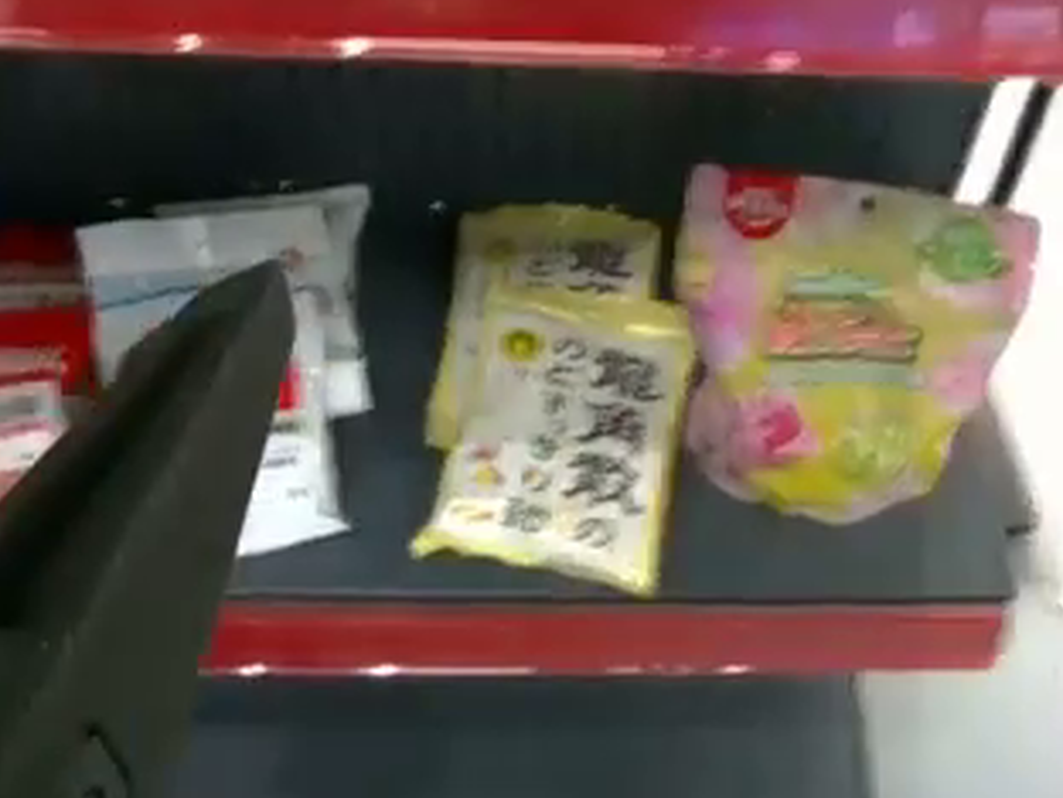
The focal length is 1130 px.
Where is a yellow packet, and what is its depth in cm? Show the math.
Pixel: (553, 492)
Edge pixels: (471, 416), (676, 453)
Size in the image = √((676 − 471)² + (453 − 416)²) = 208 px
Actual size ≈ 12.3 cm
Depth = focal length × actual size ÷ size in the image = 1130 × 12.3 ÷ 208 = 66.8 cm
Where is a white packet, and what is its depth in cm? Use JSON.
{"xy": [328, 274], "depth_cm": 69.8}
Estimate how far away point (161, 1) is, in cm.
28.2
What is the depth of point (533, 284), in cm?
73.0
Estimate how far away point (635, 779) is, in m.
0.975
